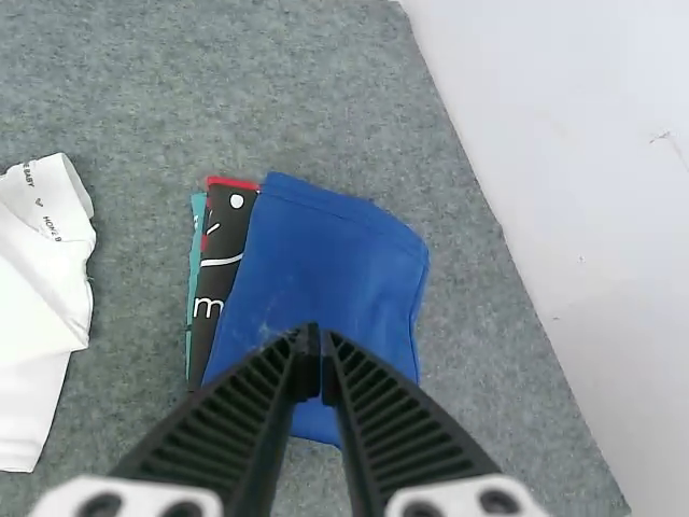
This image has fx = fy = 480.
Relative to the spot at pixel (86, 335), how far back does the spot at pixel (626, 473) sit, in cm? 12
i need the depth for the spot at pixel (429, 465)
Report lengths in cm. 8
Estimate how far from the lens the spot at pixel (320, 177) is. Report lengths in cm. 45
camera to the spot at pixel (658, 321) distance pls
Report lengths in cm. 40
